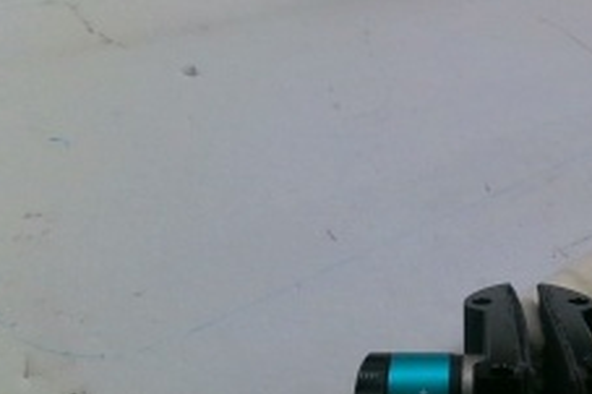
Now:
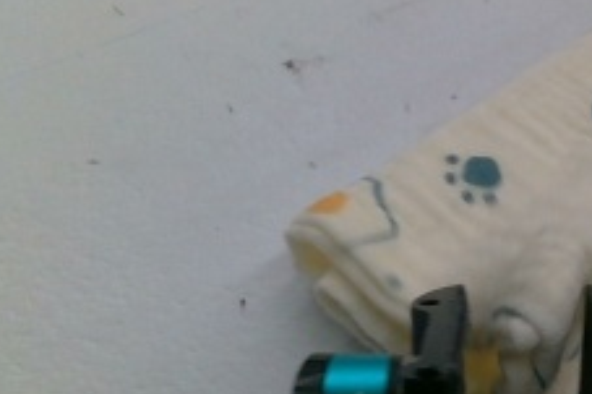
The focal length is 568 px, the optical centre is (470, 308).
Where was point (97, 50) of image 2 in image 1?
[312, 279]
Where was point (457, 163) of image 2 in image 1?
out of view
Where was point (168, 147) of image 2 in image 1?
out of view
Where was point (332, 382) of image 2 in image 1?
on the gripper
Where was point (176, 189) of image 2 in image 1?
out of view
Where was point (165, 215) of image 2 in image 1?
out of view
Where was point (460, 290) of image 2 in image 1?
on the gripper
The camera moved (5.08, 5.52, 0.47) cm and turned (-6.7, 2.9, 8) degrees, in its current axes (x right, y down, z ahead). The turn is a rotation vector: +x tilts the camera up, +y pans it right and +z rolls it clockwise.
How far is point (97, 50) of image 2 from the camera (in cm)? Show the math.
Same point in image 1: (312, 279)
Lens distortion: small
Corrected for the turn = (312, 279) rotated by (6.7, -2.9, -8) degrees = (271, 236)
Disparity in y = 236 - 50 = 186 px
Pixels from centre = 236 - 308 = -72 px
Depth = (focal length * move down - pixels from centre * move ahead) / disparity = (568 * 5.52 - (-72) * 0.47) / 186 = (3135.36 - (-33.84)) / 186 = 3169.2 / 186 = 17.0 cm
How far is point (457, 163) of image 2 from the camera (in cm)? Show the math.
Same point in image 1: out of view, so can't triangulate
Depth ~ 13.1 cm
